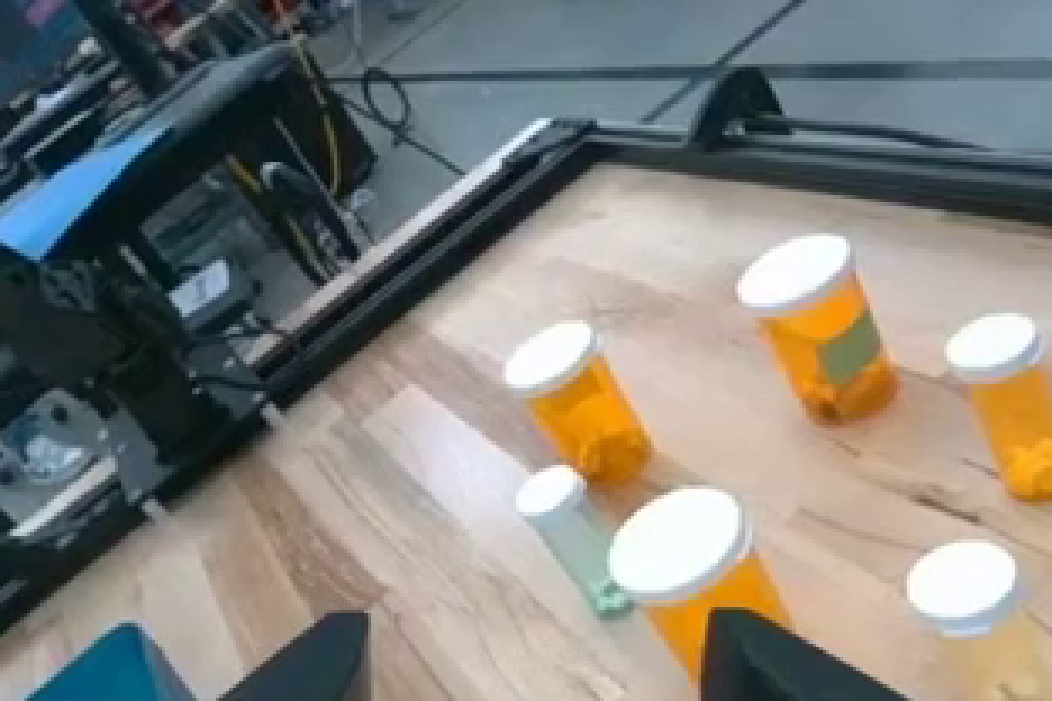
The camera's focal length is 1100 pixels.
Question: From the camera's viewpoint, would 'go right of the medicine bottle located at (558, 375)' be a good hint for finding the vial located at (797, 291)?
Answer: Yes.

Question: If the photo is flipped horizontally, on which side of the vial would the medicine bottle located at (558, 375) appear: right or left?
Answer: Right.

